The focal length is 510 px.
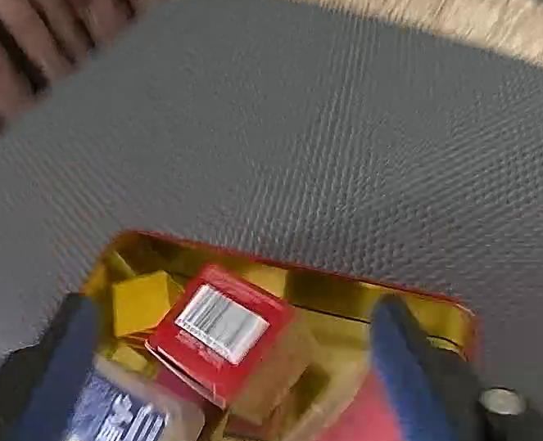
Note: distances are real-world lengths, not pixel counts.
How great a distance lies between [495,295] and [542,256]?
0.114 feet

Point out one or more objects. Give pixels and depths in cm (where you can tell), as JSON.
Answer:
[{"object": "yellow block", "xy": [140, 303], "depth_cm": 25.2}, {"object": "red barcode box", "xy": [223, 335]}]

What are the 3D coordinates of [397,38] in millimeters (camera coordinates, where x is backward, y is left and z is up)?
(-354, -96, 134)

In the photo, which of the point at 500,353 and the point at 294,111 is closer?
the point at 500,353

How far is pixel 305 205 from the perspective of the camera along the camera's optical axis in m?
0.29

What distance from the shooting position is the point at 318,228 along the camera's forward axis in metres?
0.28

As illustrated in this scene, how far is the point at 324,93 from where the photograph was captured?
1.114ft

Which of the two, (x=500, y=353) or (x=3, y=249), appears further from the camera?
(x=3, y=249)

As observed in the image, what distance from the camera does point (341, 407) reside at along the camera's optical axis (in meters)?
0.20

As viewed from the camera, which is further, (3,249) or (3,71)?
(3,71)

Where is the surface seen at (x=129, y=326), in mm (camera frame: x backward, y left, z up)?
(-246, 71, -55)

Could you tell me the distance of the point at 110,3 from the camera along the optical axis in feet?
2.32

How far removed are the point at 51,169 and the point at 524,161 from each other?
0.34 meters

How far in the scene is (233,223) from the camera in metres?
0.30

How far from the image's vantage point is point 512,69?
0.31 metres

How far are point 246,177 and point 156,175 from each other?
0.218 feet

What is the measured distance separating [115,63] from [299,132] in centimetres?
21.1

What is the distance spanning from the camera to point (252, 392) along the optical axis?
0.681 ft
